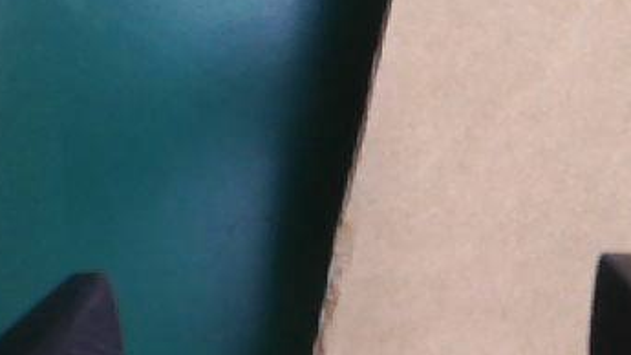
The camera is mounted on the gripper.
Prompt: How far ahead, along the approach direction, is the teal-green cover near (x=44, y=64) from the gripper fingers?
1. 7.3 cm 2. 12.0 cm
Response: 1.

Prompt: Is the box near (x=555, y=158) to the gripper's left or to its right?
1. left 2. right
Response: 2.

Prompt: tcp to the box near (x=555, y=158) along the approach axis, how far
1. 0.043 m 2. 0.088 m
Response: 2.

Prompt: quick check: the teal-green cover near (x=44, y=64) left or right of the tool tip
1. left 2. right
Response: 1.

